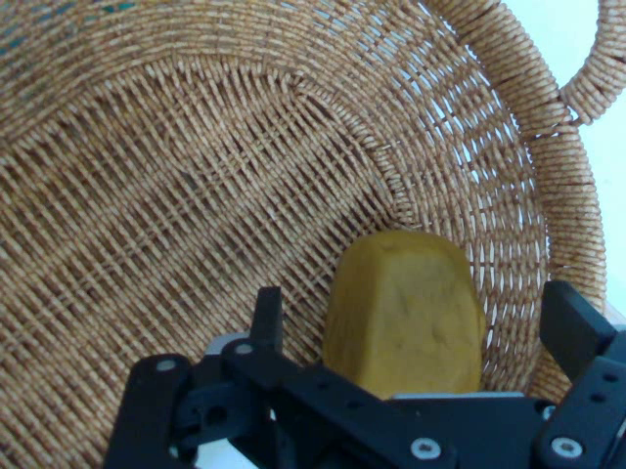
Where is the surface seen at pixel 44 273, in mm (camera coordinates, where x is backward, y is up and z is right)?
(-237, -16, -107)

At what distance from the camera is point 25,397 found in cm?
22.7

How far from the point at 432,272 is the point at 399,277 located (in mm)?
13

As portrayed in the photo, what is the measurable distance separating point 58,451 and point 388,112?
0.655 feet

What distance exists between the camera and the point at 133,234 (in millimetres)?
248

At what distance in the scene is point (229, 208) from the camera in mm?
260

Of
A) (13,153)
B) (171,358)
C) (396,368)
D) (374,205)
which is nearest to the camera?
(171,358)

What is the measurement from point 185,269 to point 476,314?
0.12 m

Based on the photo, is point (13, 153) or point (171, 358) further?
point (13, 153)

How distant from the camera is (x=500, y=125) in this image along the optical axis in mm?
248

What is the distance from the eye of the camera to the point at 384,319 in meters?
0.21

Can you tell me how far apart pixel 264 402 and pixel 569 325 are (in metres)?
0.09

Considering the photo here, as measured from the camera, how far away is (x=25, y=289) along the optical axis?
0.760 ft

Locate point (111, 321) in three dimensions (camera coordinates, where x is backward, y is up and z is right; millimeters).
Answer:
(-241, -36, -82)

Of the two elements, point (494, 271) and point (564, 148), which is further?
point (494, 271)

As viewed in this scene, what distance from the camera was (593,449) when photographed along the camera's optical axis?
0.09 m

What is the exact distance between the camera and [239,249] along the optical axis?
0.26 meters

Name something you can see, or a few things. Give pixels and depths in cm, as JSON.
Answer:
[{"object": "pepper", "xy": [406, 317], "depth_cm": 21.4}, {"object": "handle", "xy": [586, 78], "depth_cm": 21.6}]
